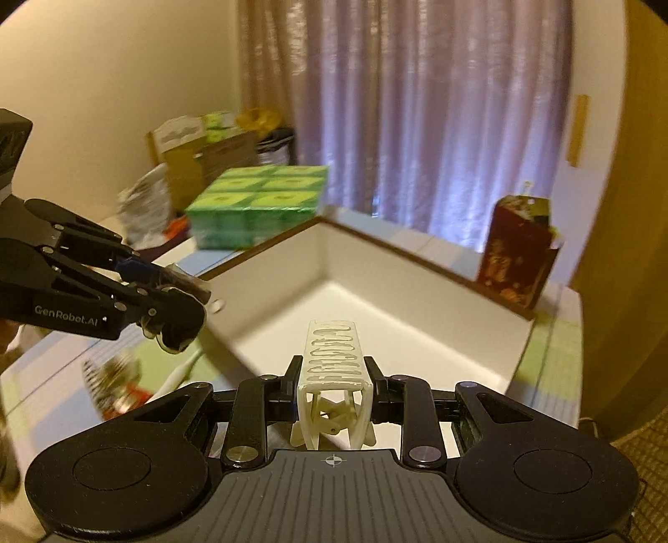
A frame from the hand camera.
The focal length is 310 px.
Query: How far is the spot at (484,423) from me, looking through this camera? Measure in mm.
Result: It's 65 mm away.
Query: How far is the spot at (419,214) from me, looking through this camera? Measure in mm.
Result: It's 1536 mm away.
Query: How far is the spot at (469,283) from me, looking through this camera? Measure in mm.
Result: It's 341 mm away.
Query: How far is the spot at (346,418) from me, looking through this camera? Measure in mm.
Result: It's 101 mm away.
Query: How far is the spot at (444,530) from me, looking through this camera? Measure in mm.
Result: It's 36 mm away.
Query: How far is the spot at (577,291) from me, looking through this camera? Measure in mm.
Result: It's 496 mm away.
